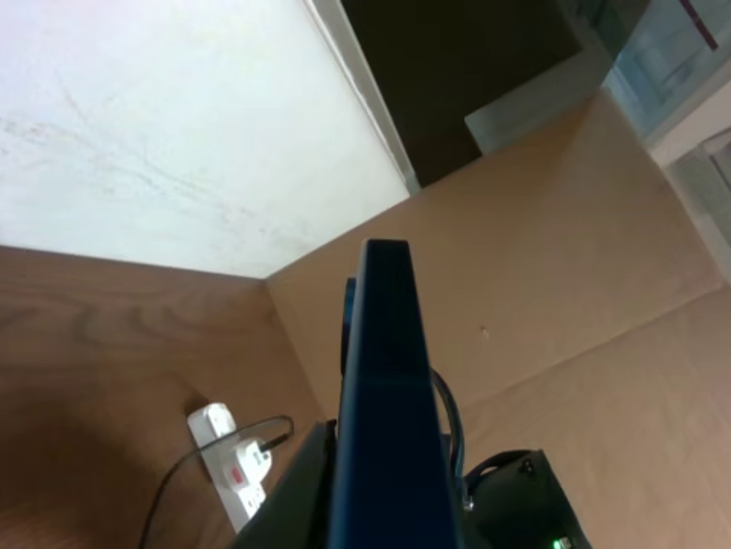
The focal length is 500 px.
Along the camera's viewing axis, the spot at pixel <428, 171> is 96.7 centimeters out.
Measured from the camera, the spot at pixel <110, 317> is 55.7 centimeters away.
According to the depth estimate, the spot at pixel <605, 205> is 86.8 centimeters from the camera.
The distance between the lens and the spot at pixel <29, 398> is 41.6 centimeters.
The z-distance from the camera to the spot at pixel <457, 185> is 93.6 centimeters.
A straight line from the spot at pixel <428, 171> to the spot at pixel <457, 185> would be 6.8 centimeters long.
